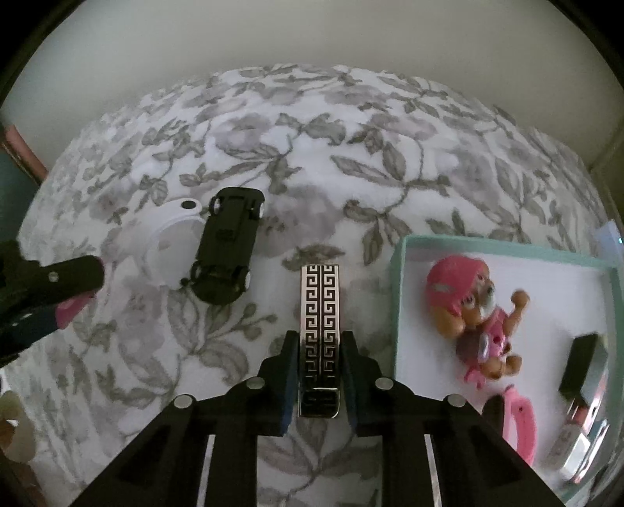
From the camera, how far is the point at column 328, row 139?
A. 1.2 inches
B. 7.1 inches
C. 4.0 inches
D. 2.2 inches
B. 7.1 inches
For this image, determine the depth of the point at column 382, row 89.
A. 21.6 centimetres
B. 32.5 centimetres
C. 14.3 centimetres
A. 21.6 centimetres
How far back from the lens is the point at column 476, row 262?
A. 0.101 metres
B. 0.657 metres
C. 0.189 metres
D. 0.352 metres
A. 0.101 metres
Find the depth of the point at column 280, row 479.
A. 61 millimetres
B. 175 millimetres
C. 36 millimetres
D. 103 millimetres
D. 103 millimetres
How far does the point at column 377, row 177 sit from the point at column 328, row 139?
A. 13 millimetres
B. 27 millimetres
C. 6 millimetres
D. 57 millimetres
D. 57 millimetres
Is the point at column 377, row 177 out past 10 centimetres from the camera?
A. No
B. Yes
B. Yes
